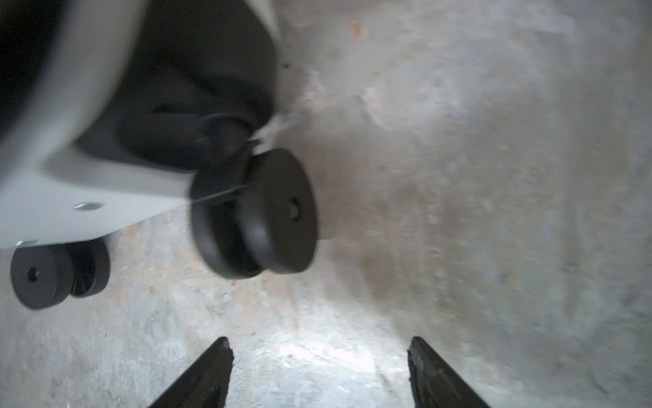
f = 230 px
Reaching the wheel at (272,215) means the fingers travel two centimetres to the left, five centimetres up and two centimetres forward.
